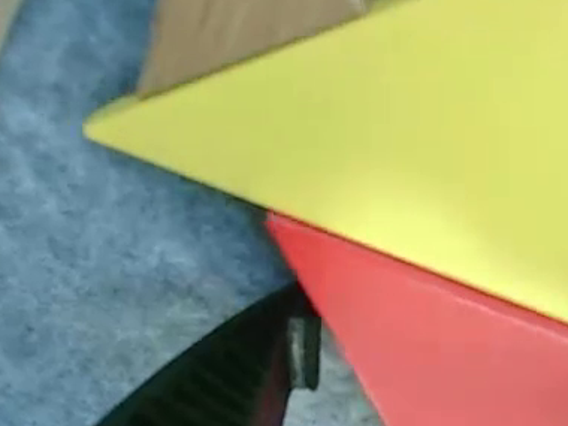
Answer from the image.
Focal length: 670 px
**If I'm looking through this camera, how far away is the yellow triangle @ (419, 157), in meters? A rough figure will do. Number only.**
0.09

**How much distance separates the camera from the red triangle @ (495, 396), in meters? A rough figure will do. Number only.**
0.11

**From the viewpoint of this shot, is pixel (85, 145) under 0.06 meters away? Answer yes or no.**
no

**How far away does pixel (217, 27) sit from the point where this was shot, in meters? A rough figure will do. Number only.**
0.08

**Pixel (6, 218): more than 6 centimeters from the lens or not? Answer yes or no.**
yes

